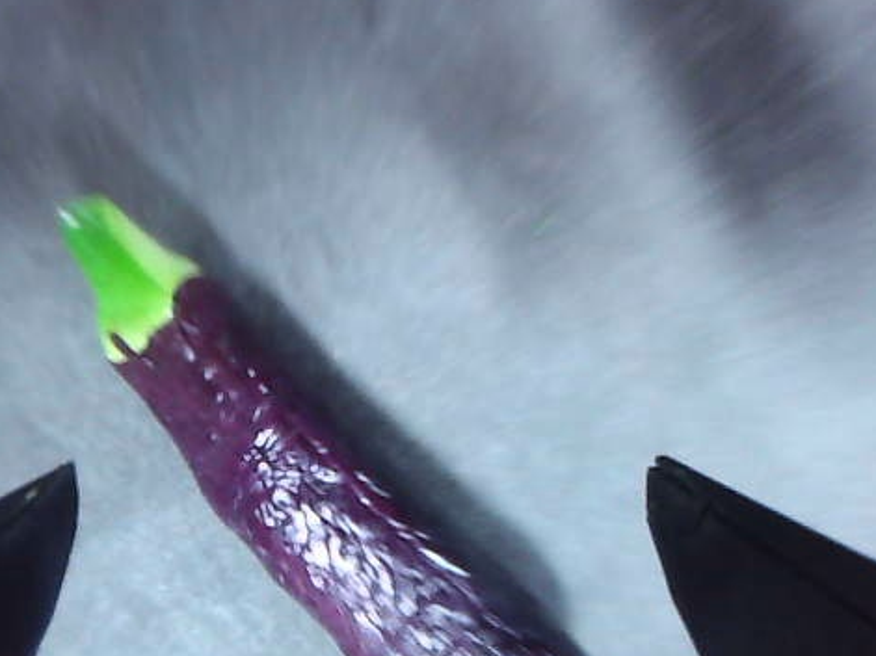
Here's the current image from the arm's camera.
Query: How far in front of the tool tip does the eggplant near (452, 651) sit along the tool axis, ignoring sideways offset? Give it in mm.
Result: Around 37 mm.
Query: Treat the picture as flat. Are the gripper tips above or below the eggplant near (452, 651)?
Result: Above.
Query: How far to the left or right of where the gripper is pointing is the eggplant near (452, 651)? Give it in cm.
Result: 2.0 cm to the right.
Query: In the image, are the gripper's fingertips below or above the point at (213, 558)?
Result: Above.
